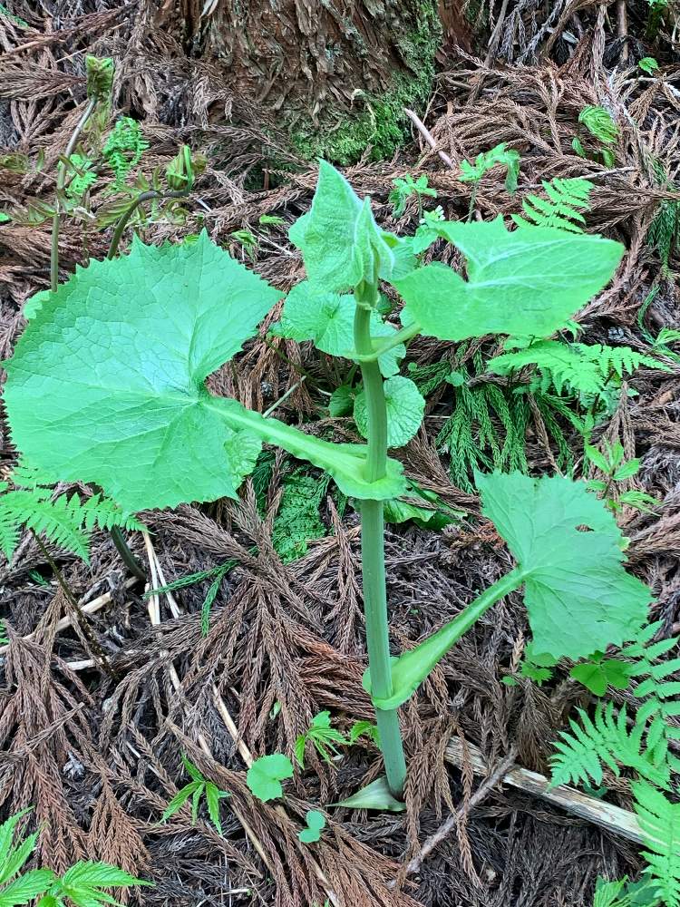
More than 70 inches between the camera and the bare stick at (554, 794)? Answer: No.
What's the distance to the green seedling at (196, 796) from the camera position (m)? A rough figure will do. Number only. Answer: 0.76
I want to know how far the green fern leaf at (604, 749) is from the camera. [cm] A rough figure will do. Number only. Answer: 72
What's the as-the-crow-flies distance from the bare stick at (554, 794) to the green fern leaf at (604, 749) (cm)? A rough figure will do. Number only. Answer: 6
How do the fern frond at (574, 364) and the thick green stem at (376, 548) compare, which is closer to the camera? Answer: thick green stem
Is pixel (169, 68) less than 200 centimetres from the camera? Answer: Yes.
